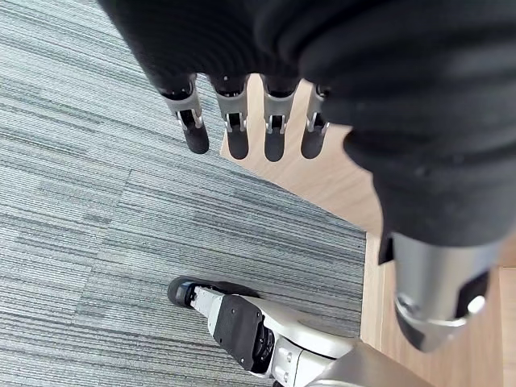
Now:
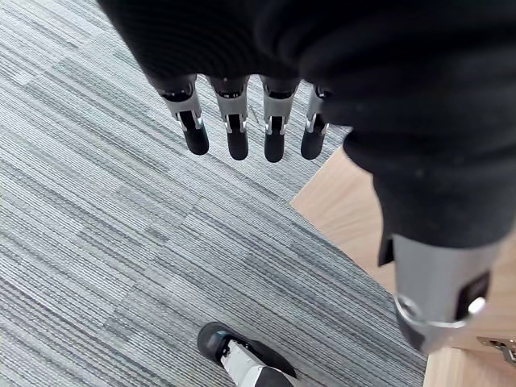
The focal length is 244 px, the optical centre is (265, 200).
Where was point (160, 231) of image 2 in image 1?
[99, 215]
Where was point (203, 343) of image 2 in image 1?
[172, 296]
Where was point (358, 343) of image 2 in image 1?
[307, 256]
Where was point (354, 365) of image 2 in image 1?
[307, 274]
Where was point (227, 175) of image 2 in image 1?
[152, 141]
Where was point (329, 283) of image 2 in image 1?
[275, 216]
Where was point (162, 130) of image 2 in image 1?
[64, 109]
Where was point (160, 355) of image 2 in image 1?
[138, 318]
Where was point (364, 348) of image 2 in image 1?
[313, 258]
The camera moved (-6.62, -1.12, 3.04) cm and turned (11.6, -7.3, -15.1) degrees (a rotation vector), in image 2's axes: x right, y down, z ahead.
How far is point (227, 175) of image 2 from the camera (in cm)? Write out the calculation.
Match in image 1: (152, 141)
Lens distortion: small
Without the rotation = (152, 141) rotated by (-11.6, 7.3, 15.1) degrees = (202, 171)
Disparity in x = 202 - 227 = -25 px
Pixels from centre = 202 - 265 = -63 px
Depth = (focal length * move right - pixels from centre * move ahead) / disparity = (244 * (-6.62) - (-63) * 3.04) / (-25) = (-1615.28 - (-191.52)) / (-25) = -1423.76 / (-25) = 57.0 cm
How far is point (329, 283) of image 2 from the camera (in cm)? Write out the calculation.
Match in image 1: (275, 216)
Lens distortion: small
Without the rotation = (275, 216) rotated by (-11.6, 7.3, 15.1) degrees = (296, 273)
Disparity in x = 296 - 329 = -33 px
Pixels from centre = 296 - 265 = 31 px
Depth = (focal length * move right - pixels from centre * move ahead) / disparity = (244 * (-6.62) - 31 * 3.04) / (-33) = (-1615.28 - 94.24) / (-33) = -1709.52 / (-33) = 51.8 cm
